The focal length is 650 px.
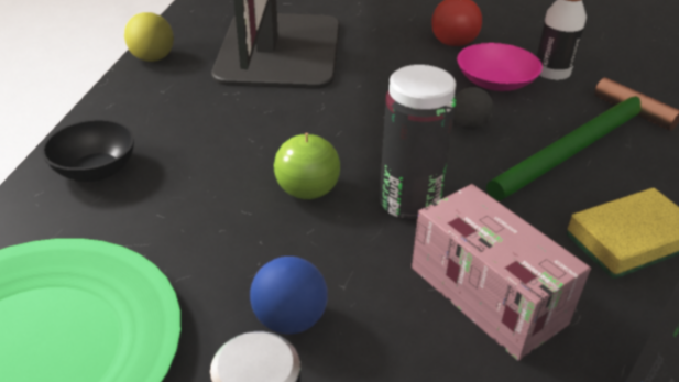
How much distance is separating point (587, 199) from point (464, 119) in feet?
0.57

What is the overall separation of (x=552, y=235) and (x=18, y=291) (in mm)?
526

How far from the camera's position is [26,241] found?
65.7 cm

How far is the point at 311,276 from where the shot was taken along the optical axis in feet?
1.78

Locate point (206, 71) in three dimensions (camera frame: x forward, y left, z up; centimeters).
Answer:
(93.5, 18.8, 16.9)

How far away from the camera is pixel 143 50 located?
0.92 meters

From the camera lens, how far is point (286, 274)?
21.05 inches

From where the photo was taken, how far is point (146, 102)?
86.6cm

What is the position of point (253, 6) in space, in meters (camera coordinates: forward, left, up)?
(0.715, 0.092, 0.199)

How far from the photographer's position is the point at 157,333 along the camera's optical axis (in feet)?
1.81

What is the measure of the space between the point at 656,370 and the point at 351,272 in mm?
283

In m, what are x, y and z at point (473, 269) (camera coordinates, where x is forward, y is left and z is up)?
(0.553, -0.115, -0.067)

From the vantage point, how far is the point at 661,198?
68.0 cm

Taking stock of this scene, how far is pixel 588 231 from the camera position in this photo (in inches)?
25.26

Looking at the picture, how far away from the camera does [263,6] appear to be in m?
0.78
